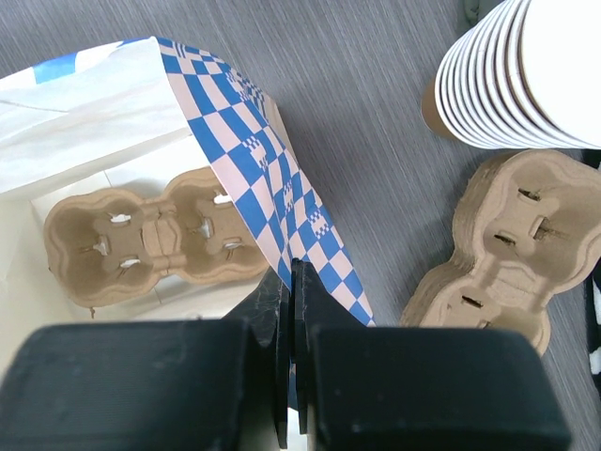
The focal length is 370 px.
1. What is the depth value of pixel (259, 59)? No need to be exact.
35 cm or so.
2. Give me the range from the camera to pixel (124, 25). No need to be exact.
It's roughly 35 cm from the lens.
3. Pixel (358, 111): more than 60 cm from the lens or not?
No
4. distance camera pixel (156, 169)
No need to be exact.
I'd estimate 37 cm.
5. Checking: how far is pixel (478, 118) from pixel (259, 59)? No need to be exact.
22 cm or so.
6. I need to know: is pixel (160, 193) nearer the camera than pixel (485, 109) is?
No
7. how far away is pixel (478, 118) from the camera in this shot
No need to be exact.
Around 22 cm.
8. How much distance lies between pixel (156, 169) and pixel (124, 25), point to point? No need to be exact.
Estimated: 14 cm.
